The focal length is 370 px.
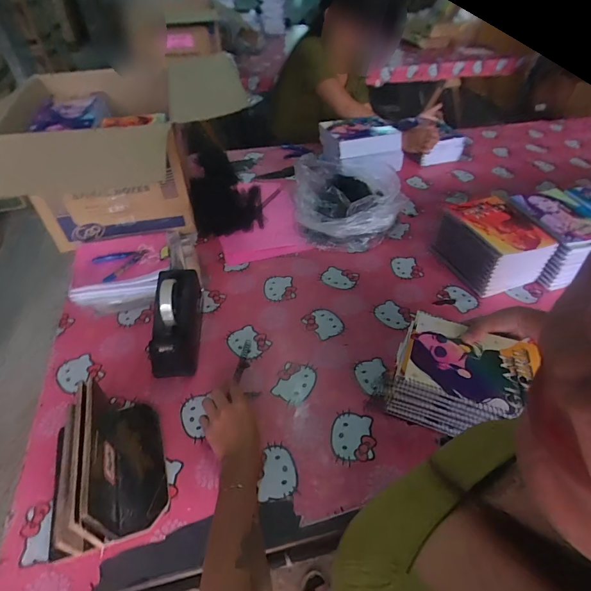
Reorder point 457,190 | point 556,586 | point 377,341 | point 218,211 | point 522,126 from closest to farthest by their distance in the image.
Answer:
point 556,586, point 377,341, point 218,211, point 457,190, point 522,126

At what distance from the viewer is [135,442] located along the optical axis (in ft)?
1.949

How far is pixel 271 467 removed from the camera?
580 mm

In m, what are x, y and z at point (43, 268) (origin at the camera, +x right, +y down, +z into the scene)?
(-1.508, -0.159, 2.202)

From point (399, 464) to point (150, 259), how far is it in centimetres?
67.8

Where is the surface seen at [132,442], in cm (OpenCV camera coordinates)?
(-26.4, 23.8, 59.4)

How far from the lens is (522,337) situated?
630 millimetres

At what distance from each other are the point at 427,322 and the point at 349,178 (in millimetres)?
579

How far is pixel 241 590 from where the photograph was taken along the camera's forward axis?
0.342 metres

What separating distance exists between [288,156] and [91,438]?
3.827 feet

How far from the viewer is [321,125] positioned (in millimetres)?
1171

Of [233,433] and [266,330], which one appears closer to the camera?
[233,433]

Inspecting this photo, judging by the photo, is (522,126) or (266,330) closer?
(266,330)

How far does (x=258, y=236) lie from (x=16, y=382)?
1430 millimetres

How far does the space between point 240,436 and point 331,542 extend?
20.2cm

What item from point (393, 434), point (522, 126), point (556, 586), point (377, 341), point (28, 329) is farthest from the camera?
point (28, 329)

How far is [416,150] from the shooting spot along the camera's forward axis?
4.456ft

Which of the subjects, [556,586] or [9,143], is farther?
[9,143]

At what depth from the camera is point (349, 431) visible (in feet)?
2.054

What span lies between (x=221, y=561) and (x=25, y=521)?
349 millimetres

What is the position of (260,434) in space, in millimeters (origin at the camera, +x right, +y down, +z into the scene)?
(-58, 231, 613)

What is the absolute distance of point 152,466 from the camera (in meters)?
0.571

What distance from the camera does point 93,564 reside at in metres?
0.486
